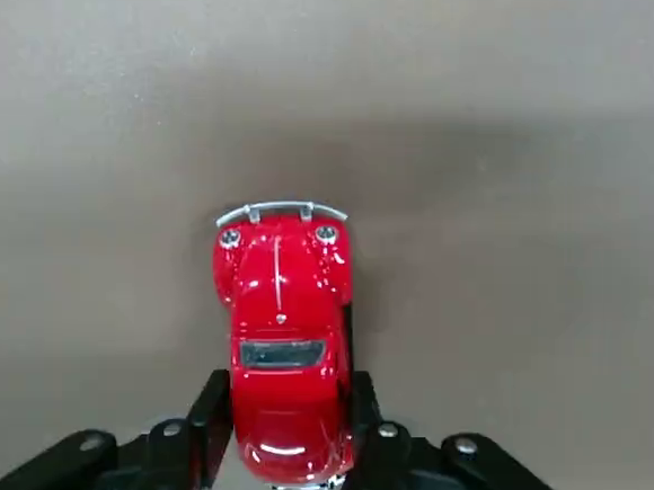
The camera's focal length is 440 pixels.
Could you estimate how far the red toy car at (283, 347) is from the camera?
131 millimeters.
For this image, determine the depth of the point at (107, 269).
160 millimeters.
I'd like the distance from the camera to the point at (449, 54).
136 millimeters.
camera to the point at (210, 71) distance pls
139 millimeters.
